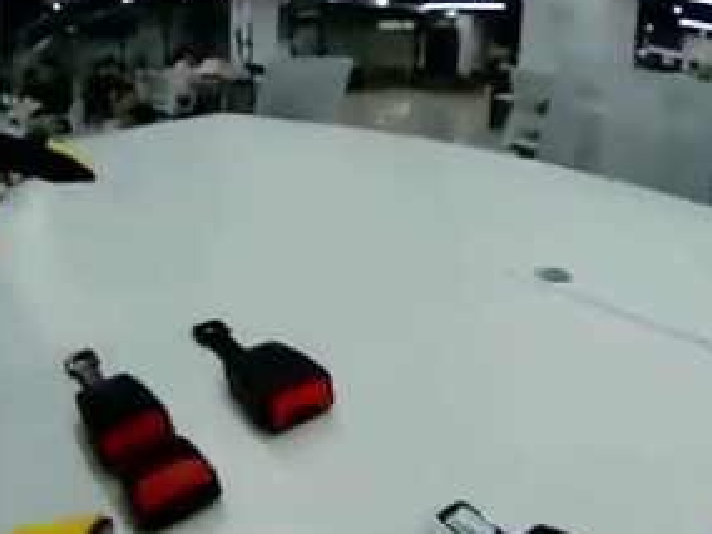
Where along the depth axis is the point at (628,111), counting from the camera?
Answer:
1.114 m
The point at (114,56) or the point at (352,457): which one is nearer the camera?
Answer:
the point at (352,457)
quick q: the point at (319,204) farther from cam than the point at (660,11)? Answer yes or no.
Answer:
no
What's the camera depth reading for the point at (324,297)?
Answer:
0.496 m
